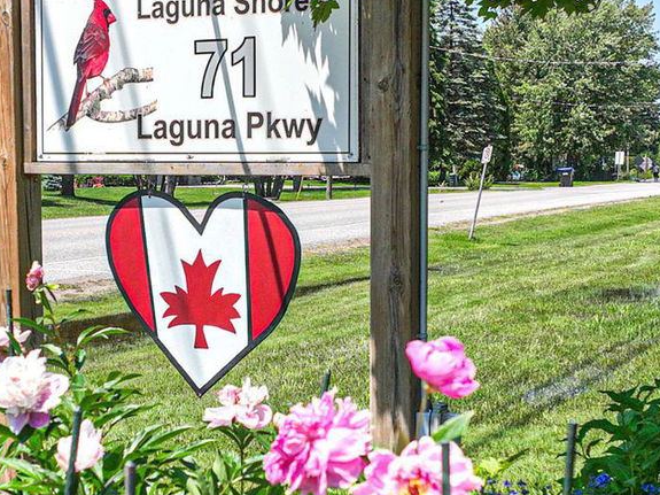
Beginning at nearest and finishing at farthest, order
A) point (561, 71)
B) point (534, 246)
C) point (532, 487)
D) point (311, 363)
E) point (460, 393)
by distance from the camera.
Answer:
point (460, 393) < point (532, 487) < point (311, 363) < point (534, 246) < point (561, 71)

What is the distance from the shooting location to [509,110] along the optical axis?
61.6 meters

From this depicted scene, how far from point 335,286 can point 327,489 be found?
34.0 feet

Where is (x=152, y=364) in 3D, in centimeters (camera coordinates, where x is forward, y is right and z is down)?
(711, -126, 83)

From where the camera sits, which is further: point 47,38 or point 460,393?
point 47,38

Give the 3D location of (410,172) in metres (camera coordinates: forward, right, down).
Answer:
(3.06, 0.23, -0.22)

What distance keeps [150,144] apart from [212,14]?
467mm

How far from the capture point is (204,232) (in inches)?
128

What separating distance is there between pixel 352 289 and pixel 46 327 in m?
8.95

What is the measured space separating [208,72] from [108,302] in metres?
7.75

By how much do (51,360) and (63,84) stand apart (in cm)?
123

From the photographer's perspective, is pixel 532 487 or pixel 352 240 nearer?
pixel 532 487

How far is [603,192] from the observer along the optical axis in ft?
157

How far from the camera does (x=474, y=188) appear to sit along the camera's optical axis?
2038 inches

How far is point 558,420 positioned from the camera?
5406 millimetres

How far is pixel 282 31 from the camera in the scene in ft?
10.5

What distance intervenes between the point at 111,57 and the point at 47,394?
200cm

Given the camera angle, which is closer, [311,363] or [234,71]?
[234,71]

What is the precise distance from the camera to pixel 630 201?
3590cm

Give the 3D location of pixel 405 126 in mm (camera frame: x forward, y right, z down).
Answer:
(3070, 217, -354)

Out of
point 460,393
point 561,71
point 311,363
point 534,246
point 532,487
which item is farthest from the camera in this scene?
point 561,71

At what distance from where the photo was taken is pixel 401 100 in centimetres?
307

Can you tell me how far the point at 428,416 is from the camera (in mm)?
2044
